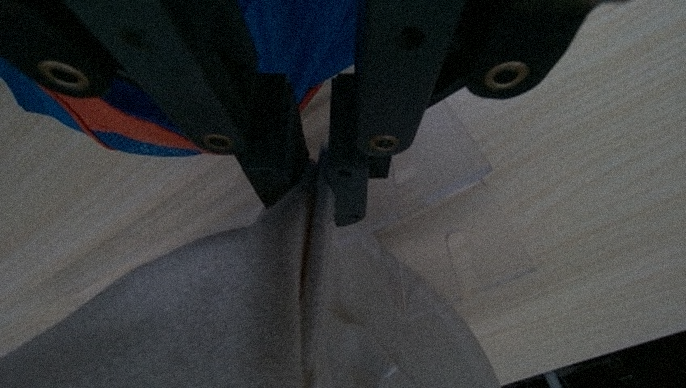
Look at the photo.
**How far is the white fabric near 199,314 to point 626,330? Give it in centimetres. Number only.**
39.2

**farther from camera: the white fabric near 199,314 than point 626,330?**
Nope

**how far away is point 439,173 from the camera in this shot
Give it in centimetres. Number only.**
12.8

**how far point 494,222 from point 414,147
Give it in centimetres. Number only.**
7.1

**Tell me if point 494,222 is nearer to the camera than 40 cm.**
Yep

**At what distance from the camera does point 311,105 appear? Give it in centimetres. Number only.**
17.3

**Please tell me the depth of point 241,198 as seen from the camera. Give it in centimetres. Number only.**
20.5

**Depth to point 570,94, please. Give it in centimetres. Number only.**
17.6

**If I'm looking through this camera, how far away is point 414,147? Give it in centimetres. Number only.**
13.8

